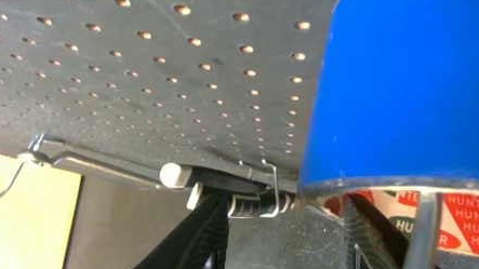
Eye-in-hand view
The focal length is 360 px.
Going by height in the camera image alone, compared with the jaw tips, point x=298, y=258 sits lower.
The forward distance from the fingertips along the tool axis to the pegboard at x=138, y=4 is 1.7 inches.
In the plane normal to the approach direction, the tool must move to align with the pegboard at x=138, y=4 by 2.0 inches left and 1.7 inches up.
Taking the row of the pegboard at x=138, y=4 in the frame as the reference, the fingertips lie below it.
